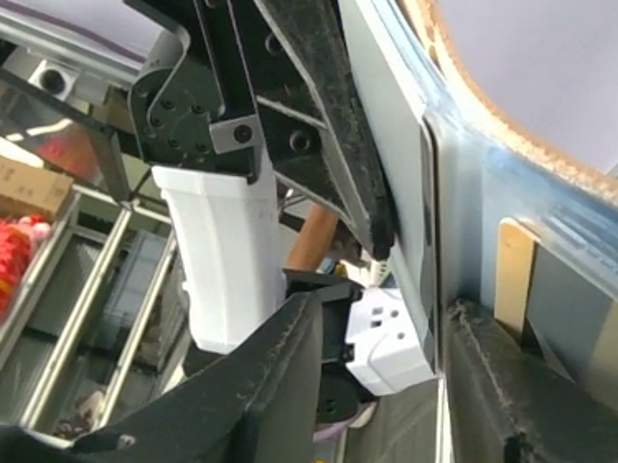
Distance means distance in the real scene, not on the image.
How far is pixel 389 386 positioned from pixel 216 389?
40.7 cm

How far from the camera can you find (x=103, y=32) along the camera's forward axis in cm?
72.6

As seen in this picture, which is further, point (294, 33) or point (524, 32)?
point (524, 32)

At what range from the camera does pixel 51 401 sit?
3.818 meters

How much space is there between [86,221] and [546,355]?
4.561m

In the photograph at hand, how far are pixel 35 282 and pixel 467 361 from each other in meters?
4.194

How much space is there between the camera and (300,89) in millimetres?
204

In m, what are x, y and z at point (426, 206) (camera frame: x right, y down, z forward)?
(0.021, -0.004, 0.122)

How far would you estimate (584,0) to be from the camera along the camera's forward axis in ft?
1.997

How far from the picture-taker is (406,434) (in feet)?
10.335

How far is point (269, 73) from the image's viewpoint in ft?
0.679

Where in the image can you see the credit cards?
[383, 121]

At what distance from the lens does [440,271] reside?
0.420 feet

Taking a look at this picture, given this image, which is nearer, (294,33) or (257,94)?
(294,33)

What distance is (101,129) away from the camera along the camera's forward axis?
1.974ft

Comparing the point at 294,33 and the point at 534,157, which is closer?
the point at 534,157

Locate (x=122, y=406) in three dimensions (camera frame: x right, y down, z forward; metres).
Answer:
(-0.950, 0.908, 3.860)

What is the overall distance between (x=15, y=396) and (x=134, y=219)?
3.935ft
